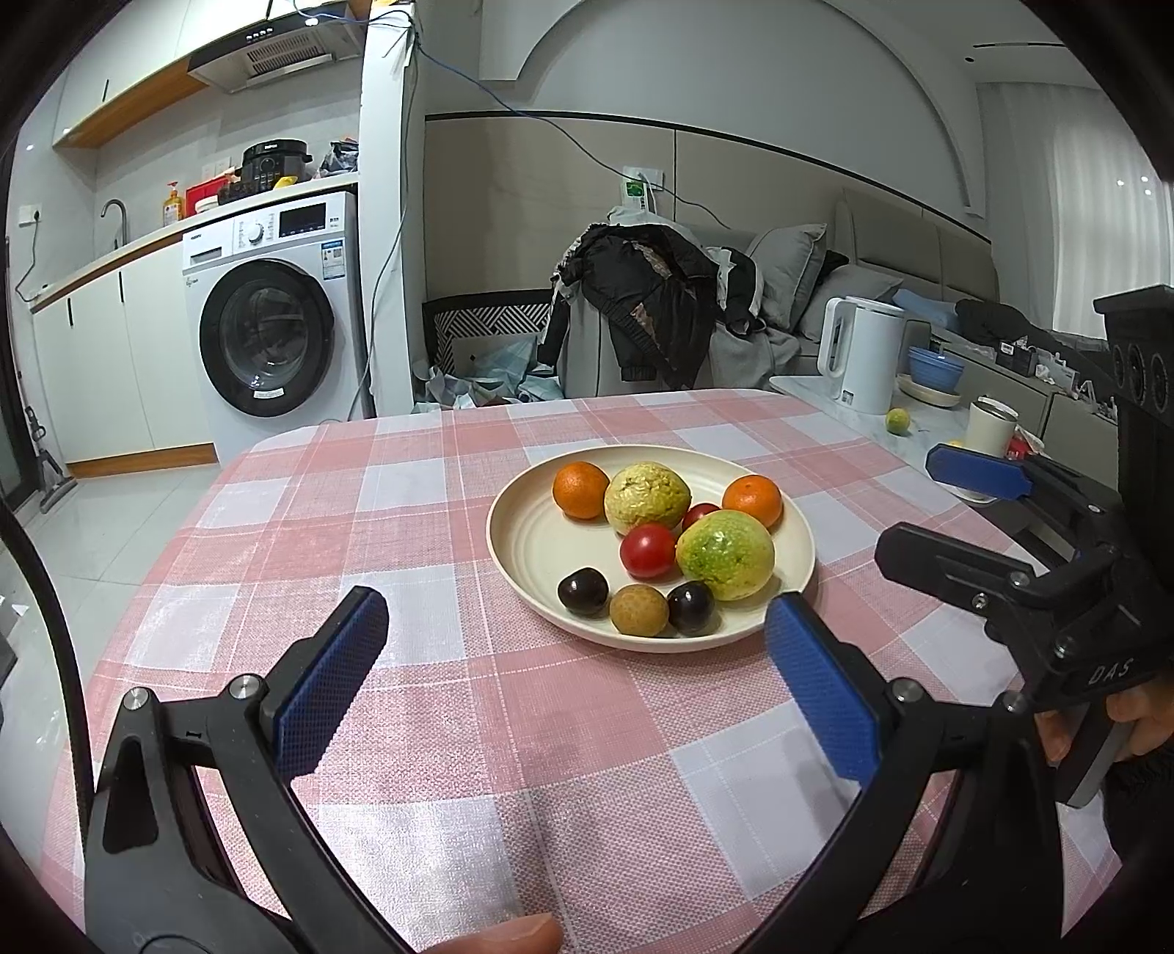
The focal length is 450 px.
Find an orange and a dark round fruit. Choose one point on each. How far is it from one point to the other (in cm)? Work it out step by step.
Orange: pixel (580, 485), depth ≈ 29.6 cm
Dark round fruit: pixel (585, 591), depth ≈ 22.2 cm
Gap in the image plane ≈ 5.0 cm
Depth gap = 29.6 - 22.2 = 7.4 cm
Straight-line distance = √(gap in the image plane² + depth gap²) = √(5.0² + 7.4²) = 8.9 cm
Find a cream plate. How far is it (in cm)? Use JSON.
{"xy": [536, 544], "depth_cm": 27.9}
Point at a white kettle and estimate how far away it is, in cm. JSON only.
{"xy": [862, 332], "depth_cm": 73.2}
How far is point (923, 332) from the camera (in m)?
1.298
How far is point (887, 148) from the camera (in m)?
1.735
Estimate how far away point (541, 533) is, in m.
0.289
